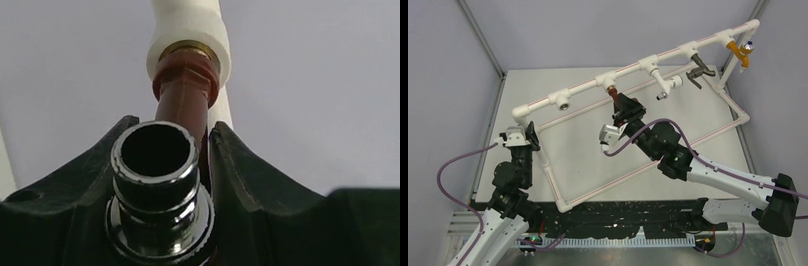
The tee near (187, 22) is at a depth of 164 mm.
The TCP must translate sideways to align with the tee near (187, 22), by 6 mm to the right.
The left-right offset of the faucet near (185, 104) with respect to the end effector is 5 mm to the right.
